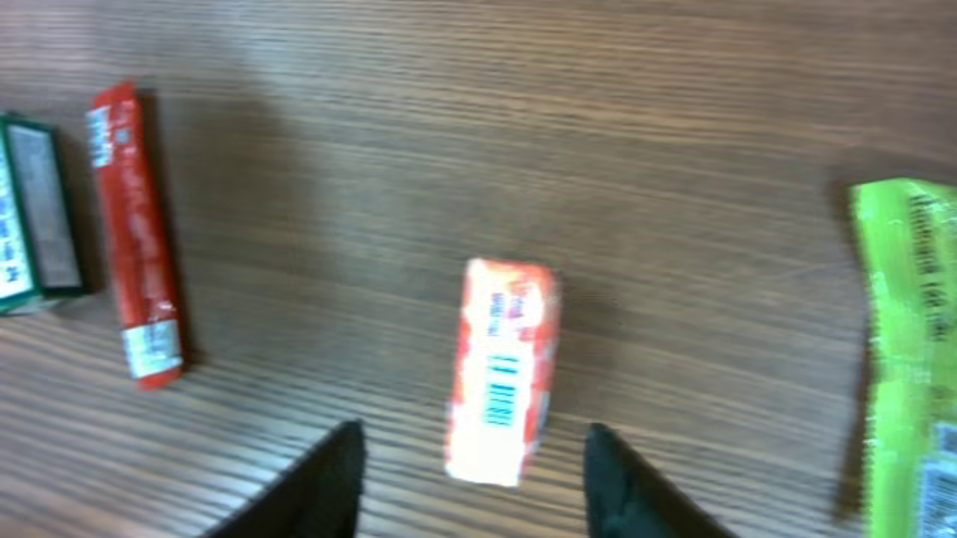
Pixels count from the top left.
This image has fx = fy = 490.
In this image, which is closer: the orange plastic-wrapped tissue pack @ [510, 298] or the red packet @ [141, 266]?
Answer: The orange plastic-wrapped tissue pack.
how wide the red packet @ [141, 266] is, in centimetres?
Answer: About 2.7 centimetres.
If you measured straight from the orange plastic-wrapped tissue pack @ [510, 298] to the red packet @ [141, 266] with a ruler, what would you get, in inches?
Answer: About 7.6 inches.
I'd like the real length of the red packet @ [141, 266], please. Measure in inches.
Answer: About 6.0 inches.
